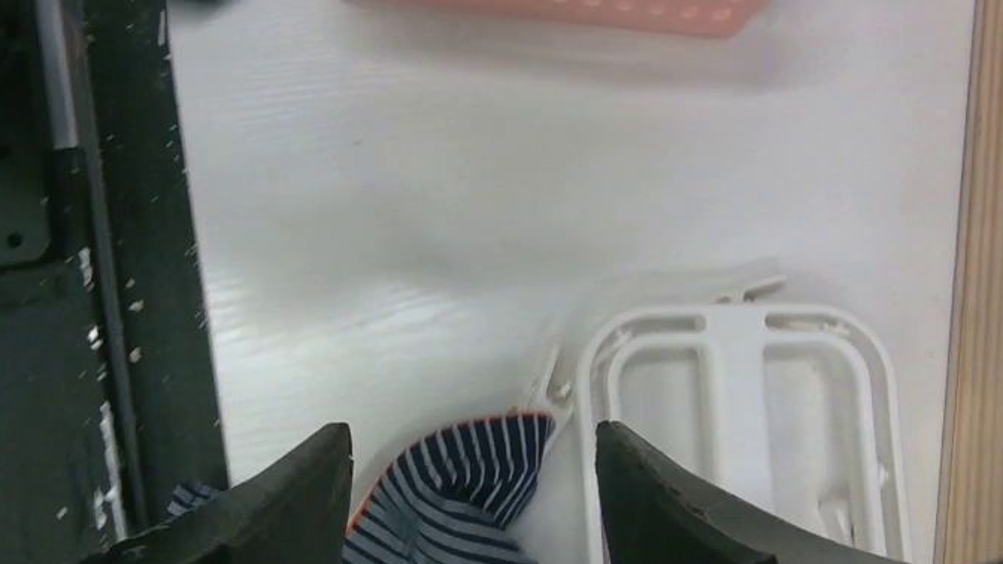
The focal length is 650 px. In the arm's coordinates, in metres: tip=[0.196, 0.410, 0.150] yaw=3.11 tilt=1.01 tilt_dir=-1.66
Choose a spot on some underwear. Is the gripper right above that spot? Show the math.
Underwear: at (447, 552)
Spot straight below the gripper: (454, 434)
Error right in the picture ~ -0.003 m
Error up in the picture ~ -0.044 m
Picture right, in the arm's axes = (cos(yaw), sin(yaw)) = (cos(3.11), sin(3.11)) = (-1.000, 0.032)
Picture up, in the arm's axes = (-sin(yaw), cos(yaw)) = (-0.032, -1.000)
Move = error right * picture right + error up * picture up = -0.003 * (-1.000, 0.032) + (-0.044) * (-0.032, -1.000) = (0.004, 0.044) m
Goal = tip + move = (0.196, 0.410) + (0.004, 0.044) = (0.200, 0.454) m
Length of the move = sqrt(0.004**2 + 0.044**2) = 0.044 m
Lined up (within 0.02 m)? 0.044 >= 0.02, so no
